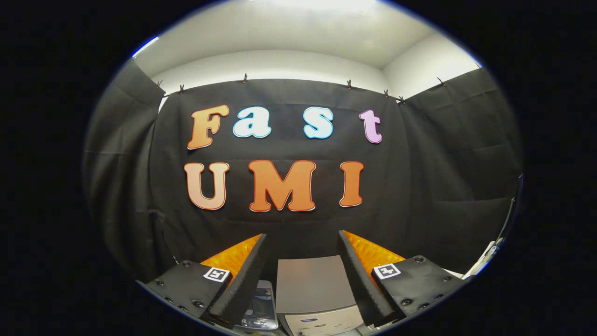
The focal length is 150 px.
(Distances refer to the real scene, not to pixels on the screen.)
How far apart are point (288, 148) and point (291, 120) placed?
197mm

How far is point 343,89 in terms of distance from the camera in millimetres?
903

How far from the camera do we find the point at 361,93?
92.2cm

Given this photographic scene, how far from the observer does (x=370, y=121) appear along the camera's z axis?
897 mm

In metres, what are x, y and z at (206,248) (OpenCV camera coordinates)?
(-0.643, 0.595, 0.708)

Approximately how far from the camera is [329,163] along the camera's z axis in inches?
32.62

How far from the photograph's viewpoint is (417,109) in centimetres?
82.1

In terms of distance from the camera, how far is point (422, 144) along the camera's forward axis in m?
0.819

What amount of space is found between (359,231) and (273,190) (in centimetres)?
60.0

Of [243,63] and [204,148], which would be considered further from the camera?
[243,63]

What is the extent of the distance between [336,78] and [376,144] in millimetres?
845

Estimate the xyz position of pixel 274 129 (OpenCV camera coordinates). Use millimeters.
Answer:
(-163, -264, 814)

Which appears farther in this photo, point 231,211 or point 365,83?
point 365,83

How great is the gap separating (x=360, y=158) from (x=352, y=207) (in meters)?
0.335

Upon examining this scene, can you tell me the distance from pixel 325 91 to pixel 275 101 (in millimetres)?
349

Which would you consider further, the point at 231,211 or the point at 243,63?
the point at 243,63

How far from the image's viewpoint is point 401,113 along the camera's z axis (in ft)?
3.159

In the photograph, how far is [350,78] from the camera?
1.152 metres

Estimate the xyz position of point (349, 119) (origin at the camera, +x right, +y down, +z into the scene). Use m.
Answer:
(0.295, -0.372, 0.876)

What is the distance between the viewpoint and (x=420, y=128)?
829 mm

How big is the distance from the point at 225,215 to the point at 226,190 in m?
0.175
